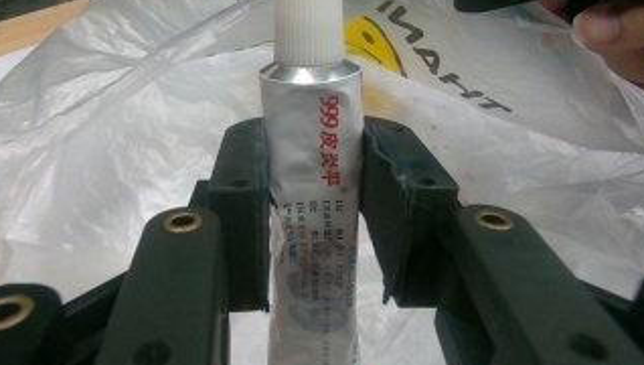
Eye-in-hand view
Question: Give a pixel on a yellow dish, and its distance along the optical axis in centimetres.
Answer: Not in the image

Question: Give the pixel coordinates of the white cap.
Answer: (308, 23)

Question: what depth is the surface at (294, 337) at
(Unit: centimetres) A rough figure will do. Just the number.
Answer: 11

